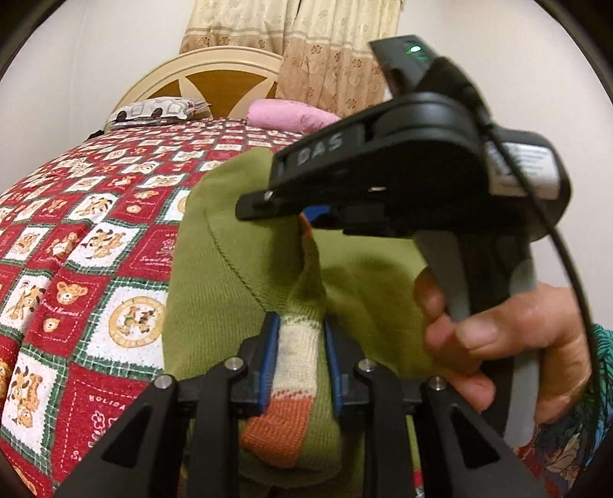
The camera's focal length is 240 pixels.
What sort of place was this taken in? A bedroom, by a bed
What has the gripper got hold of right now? It is holding a green piece of clothing with a cream and orange striped part.
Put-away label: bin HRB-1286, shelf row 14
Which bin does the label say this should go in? It should go in bin HRB-1286.
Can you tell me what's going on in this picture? A hand-held gripper is pinching a green garment above a bed with a red teddy-bear patchwork cover, with pillows, a headboard and curtains behind.
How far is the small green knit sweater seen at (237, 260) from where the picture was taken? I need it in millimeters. 130
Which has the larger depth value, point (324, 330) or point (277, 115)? point (277, 115)
